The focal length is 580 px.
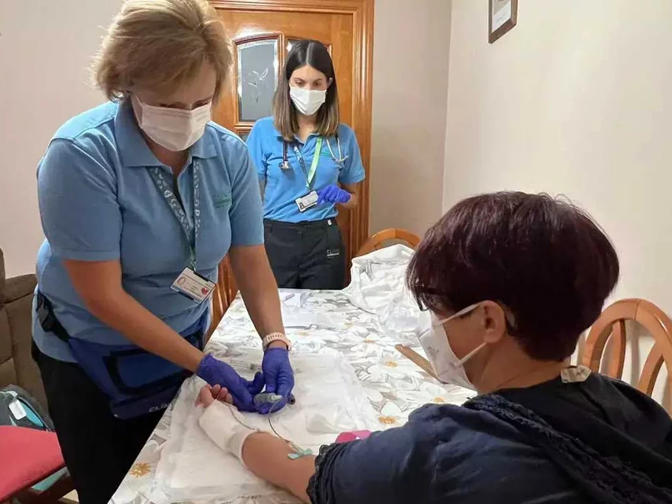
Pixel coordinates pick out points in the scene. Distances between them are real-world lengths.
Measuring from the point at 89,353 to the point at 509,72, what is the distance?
1609mm

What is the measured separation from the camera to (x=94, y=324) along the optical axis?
1.12m

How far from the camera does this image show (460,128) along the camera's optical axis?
2.70 metres

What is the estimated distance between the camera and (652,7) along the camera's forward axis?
1.16 metres

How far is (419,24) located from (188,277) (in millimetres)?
2237

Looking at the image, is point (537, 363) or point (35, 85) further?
point (35, 85)

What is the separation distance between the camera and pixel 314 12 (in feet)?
9.50

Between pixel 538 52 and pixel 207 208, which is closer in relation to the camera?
pixel 207 208

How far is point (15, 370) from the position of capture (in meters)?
2.25

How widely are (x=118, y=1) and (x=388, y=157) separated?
1.53 meters

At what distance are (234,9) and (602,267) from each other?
2622 mm

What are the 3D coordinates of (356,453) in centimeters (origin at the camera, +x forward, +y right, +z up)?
(72, 3, -25)

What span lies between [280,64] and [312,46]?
599 mm

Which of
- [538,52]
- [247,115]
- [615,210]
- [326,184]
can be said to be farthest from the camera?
[247,115]

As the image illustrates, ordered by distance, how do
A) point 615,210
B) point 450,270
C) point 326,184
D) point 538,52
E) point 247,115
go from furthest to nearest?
point 247,115 → point 326,184 → point 538,52 → point 615,210 → point 450,270

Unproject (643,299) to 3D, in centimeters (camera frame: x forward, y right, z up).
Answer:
(119, 62, -10)

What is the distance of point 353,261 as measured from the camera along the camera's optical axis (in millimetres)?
2071

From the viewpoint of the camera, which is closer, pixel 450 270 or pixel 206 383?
pixel 450 270

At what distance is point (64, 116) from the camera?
2.92 metres

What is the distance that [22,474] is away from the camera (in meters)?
1.48

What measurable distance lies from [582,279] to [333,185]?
1934mm

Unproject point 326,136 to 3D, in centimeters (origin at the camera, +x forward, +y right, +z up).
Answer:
(254, -4, 50)

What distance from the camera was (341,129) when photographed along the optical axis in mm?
2610
